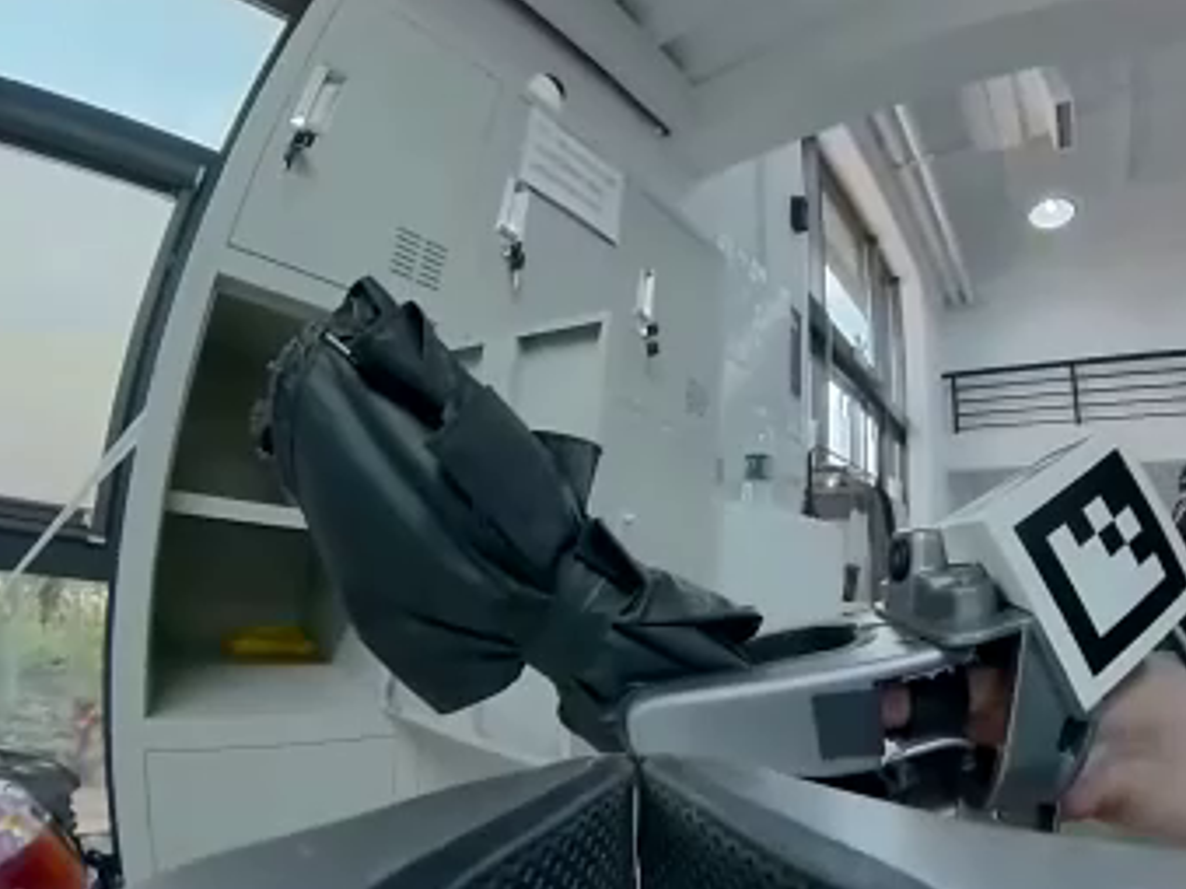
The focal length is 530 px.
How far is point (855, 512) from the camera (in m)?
2.527
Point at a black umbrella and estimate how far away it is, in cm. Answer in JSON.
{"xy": [453, 530], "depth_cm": 15.7}
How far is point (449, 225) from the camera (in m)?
0.605
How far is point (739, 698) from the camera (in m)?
0.145
